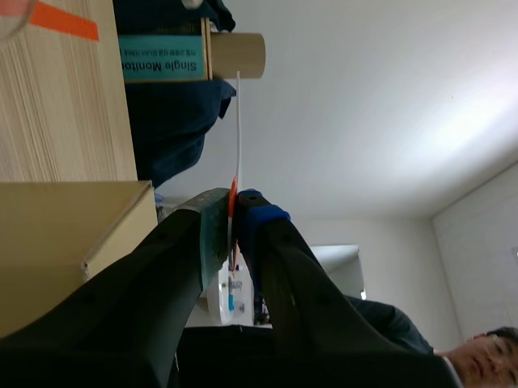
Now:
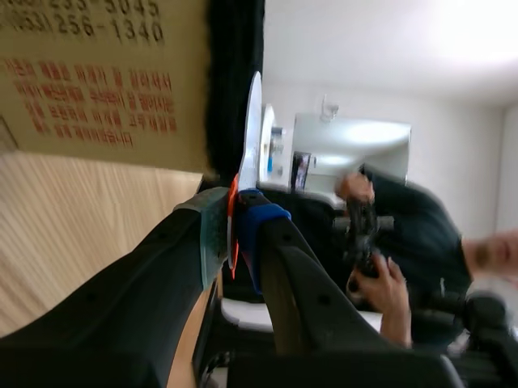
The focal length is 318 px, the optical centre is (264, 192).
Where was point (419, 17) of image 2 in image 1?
[338, 163]
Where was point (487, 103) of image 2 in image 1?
[415, 215]
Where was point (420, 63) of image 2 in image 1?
[350, 193]
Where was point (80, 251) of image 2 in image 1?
out of view
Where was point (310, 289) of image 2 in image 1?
on the gripper
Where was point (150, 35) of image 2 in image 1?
out of view
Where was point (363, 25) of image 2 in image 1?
[295, 172]
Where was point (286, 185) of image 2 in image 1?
[251, 320]
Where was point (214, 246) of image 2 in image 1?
on the gripper
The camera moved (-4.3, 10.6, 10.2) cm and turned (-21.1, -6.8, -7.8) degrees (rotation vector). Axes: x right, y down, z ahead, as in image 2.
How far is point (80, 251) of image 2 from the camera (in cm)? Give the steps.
Match in image 1: out of view, so can't triangulate
Depth by eye ≈ 21.3 cm
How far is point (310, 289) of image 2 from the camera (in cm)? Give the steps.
Match in image 1: it moves with the camera, so can't triangulate
Depth by eye ≈ 6.6 cm
